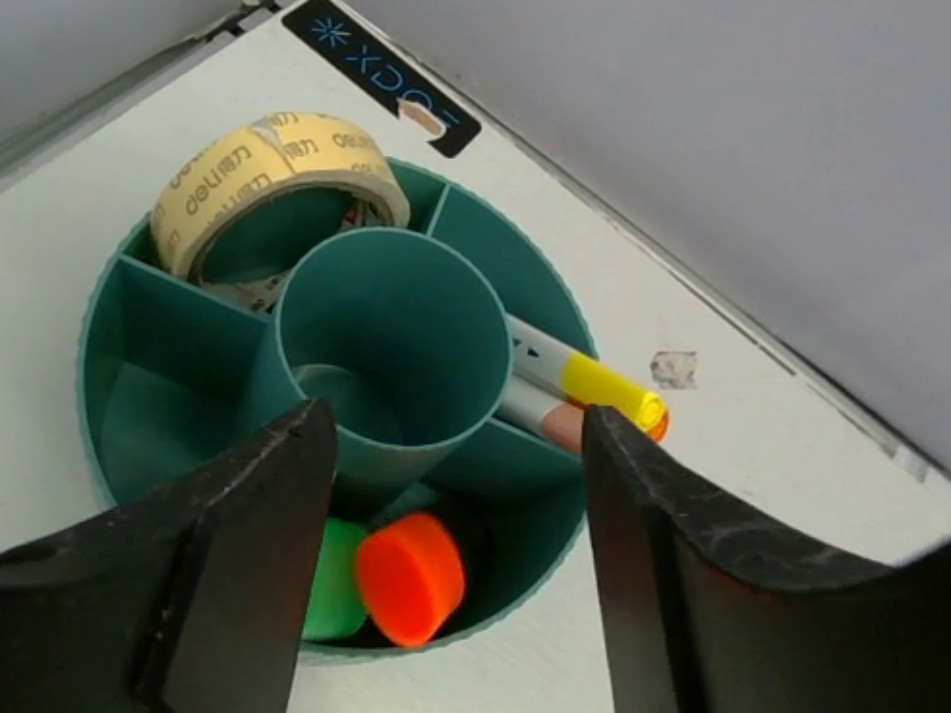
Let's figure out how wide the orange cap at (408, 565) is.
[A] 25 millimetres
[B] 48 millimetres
A

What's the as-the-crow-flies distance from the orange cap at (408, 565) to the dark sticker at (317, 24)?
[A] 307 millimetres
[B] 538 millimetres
A

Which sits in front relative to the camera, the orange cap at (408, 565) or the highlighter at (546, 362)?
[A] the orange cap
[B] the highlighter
A

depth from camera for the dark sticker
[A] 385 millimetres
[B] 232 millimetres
A

